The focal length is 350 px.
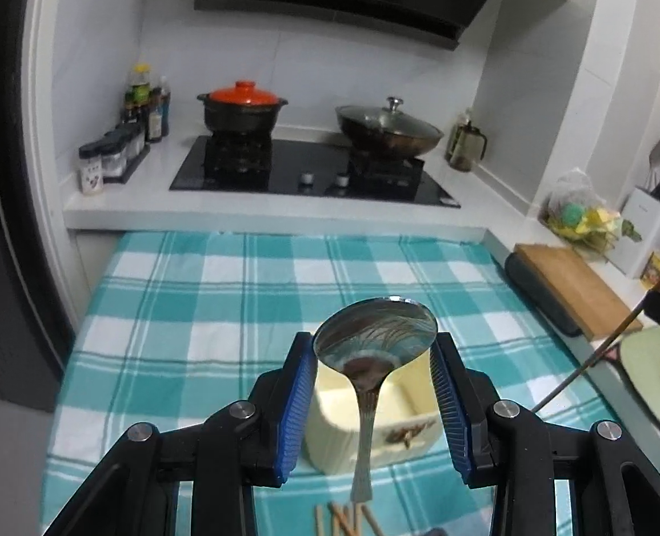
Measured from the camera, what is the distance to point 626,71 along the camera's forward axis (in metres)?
0.656

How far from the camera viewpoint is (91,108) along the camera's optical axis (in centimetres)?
65.8

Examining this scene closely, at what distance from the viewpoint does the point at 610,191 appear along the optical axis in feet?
2.636

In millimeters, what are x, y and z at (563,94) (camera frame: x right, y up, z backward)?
(658, 500, -760)

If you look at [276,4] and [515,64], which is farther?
[515,64]

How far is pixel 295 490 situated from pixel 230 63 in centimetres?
116.2

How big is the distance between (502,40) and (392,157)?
0.702m

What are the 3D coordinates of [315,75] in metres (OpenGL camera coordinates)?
(-0.065, 0.647, -1.070)

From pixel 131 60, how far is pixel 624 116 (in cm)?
152.9

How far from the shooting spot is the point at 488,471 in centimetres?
5.7

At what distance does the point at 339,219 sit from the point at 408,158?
34.5cm

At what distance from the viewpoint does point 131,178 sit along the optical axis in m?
0.756

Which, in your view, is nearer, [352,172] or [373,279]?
[373,279]

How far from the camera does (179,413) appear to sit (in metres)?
0.391

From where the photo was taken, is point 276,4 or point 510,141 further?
point 510,141

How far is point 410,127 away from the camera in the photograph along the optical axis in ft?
2.886

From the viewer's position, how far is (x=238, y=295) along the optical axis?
23.06 inches

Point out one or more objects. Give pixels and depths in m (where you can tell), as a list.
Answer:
- table (191,308): 0.542 m
- cream holder (339,422)
- big spoon (374,337)
